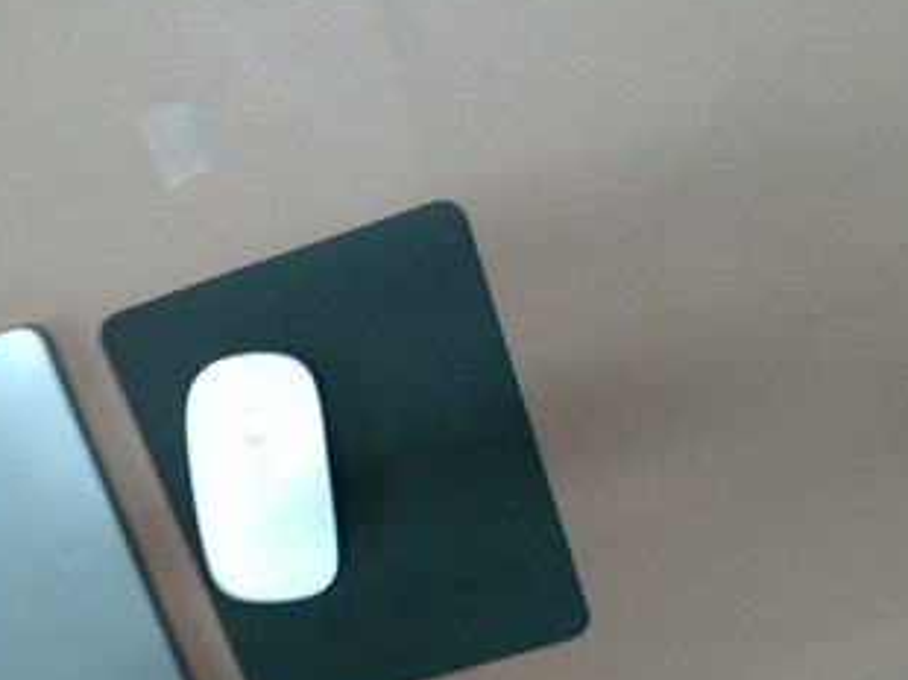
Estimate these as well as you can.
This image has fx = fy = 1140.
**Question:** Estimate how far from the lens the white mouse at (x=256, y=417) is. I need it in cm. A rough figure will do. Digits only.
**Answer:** 48

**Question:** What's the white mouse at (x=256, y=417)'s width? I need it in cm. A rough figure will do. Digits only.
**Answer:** 6

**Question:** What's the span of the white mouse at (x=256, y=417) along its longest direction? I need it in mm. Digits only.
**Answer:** 109

